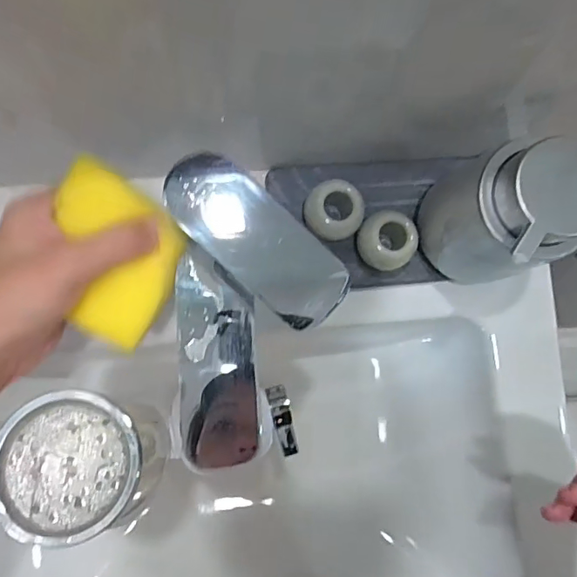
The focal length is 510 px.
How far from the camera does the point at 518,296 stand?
0.422 meters

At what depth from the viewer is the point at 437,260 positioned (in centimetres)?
39.5

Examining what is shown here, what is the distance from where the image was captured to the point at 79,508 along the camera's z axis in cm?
20.5

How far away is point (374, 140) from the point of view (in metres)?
0.394

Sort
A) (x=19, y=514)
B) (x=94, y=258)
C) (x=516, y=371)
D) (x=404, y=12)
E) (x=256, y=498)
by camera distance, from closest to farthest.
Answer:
(x=19, y=514)
(x=94, y=258)
(x=404, y=12)
(x=516, y=371)
(x=256, y=498)

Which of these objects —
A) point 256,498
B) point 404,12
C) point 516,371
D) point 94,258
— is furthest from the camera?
point 256,498

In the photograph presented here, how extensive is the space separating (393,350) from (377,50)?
0.255 m

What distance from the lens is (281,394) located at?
307 mm

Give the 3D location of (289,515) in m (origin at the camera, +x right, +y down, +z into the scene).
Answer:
(0.001, 0.208, 0.462)

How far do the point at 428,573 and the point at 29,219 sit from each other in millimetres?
400

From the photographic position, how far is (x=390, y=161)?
0.395 m

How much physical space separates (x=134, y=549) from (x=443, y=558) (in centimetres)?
26.1

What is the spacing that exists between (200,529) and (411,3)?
46.7cm

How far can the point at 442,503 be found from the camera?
1.409 feet

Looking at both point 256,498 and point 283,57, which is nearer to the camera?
point 283,57

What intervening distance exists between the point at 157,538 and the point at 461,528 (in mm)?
262

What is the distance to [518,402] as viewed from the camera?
0.421 meters

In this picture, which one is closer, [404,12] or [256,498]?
[404,12]

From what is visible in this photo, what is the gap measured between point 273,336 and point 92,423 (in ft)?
0.952

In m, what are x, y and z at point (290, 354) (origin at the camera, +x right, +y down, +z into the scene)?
(0.002, 0.064, 0.494)

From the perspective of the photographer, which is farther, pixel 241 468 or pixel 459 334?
pixel 241 468

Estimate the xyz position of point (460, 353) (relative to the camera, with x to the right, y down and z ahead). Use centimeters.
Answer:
(15.0, 5.6, 43.9)

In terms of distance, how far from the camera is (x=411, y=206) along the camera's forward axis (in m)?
0.401
